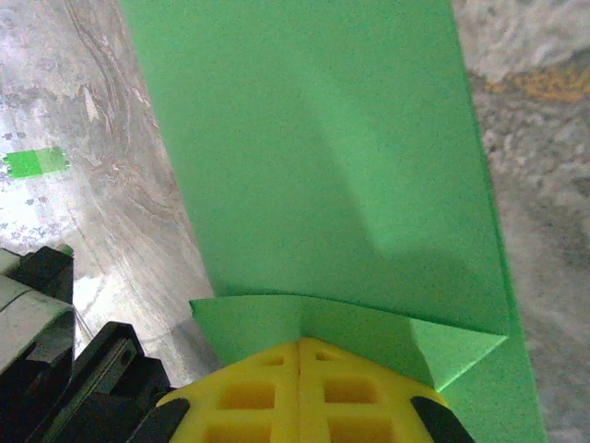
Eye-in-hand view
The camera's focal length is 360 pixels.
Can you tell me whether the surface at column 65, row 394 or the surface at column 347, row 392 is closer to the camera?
surface at column 347, row 392
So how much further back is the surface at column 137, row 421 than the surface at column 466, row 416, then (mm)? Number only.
53
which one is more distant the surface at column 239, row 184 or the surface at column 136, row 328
surface at column 136, row 328
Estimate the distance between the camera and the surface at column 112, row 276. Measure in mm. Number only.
285
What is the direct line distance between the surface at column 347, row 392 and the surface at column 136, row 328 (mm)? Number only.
238
